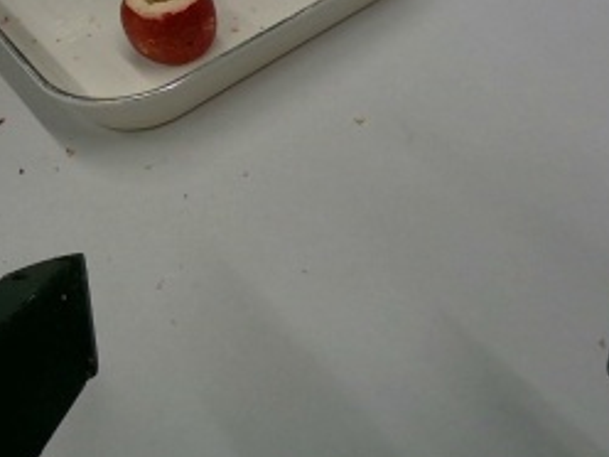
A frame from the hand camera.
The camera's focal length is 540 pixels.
**Question:** Say whether the spot at <305, 340> is located less than 5 cm from the camera that shot this.
A. No B. Yes
**Answer:** A

**Question:** Please report the distance between the lens and the spot at <580, 8>.
A. 4.7 cm B. 9.6 cm C. 19.7 cm
**Answer:** C

**Question:** The spot at <534, 310> and the spot at <128, 173>: which is further from the camera?
A. the spot at <534, 310> B. the spot at <128, 173>
**Answer:** B

**Question:** What is the depth value of the spot at <131, 227>?
A. 31.5 cm B. 45.9 cm C. 21.6 cm D. 14.8 cm
**Answer:** D

**Question:** Measure how far the spot at <534, 310> and the spot at <305, 340> are from each other.
A. 23.7 cm B. 14.7 cm C. 5.7 cm D. 9.1 cm
**Answer:** C

**Question:** Looking at this photo, what's the depth of the spot at <160, 325>?
A. 4.4 cm B. 7.6 cm C. 13.2 cm
**Answer:** C

**Question:** Quick check: how far is the spot at <128, 173> from the spot at <160, 325>?
A. 2.5 cm B. 5.1 cm C. 1.2 cm D. 10.7 cm
**Answer:** B

**Question:** how far apart the spot at <580, 8> and the spot at <349, 261>
A. 13.9 cm B. 25.9 cm
**Answer:** A

